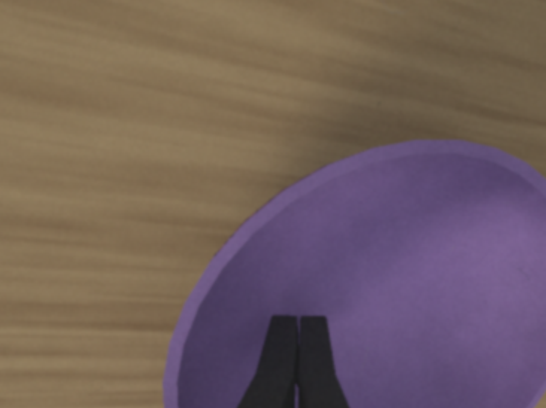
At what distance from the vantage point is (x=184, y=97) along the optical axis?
124mm

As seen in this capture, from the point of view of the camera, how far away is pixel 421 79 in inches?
5.38

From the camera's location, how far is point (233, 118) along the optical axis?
128mm

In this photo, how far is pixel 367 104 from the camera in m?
0.135

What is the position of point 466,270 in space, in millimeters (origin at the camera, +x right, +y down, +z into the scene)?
(58, 20, 155)

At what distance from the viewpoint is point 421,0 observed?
0.130 meters

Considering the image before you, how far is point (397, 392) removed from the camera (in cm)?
16.6

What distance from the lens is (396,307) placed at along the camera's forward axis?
6.11 inches

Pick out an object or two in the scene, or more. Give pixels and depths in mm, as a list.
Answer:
- bowl (403, 306): 156 mm

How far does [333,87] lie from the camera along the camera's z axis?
13.1cm
